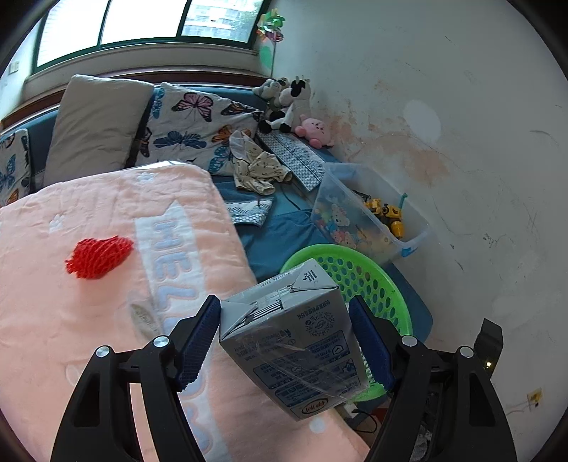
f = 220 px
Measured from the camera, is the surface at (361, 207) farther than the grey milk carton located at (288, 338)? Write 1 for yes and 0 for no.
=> 1
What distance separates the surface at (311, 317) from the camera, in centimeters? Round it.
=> 10 cm
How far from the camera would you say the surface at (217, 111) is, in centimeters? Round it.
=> 93 cm
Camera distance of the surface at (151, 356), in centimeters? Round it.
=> 6 cm
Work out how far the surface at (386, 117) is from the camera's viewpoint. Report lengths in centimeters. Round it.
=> 79 cm
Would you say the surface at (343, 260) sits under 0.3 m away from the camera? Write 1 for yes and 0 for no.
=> 0
